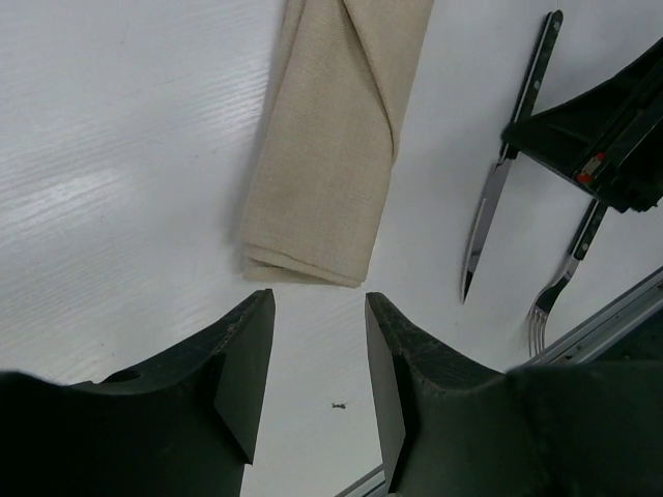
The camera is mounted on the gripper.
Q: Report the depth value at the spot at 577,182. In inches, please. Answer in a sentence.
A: The spot at 577,182 has a depth from the camera of 9.8in.
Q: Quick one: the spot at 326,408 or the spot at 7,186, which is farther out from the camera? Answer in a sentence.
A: In terms of distance to the camera, between the spot at 7,186 and the spot at 326,408 the larger belongs to the spot at 326,408.
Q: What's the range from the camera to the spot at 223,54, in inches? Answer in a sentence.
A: Looking through the camera, the spot at 223,54 is about 9.1in away.
